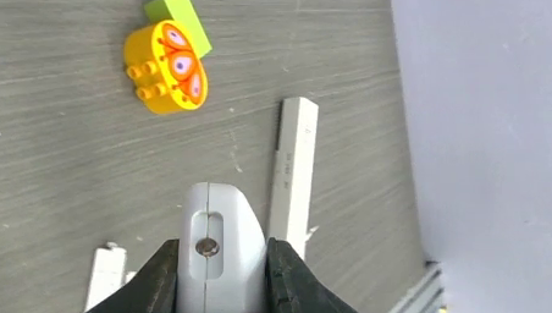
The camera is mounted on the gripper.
What depth would a depth sensor at the camera report for pixel x=47, y=171? Give it in meters.
Pixel x=47, y=171 has a depth from the camera of 0.313 metres.
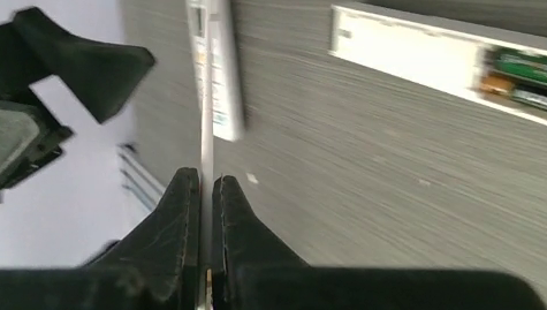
What depth would a depth sensor at the camera report for pixel x=476, y=148? Give it in meters.
Pixel x=476, y=148 has a depth from the camera of 0.262 metres.
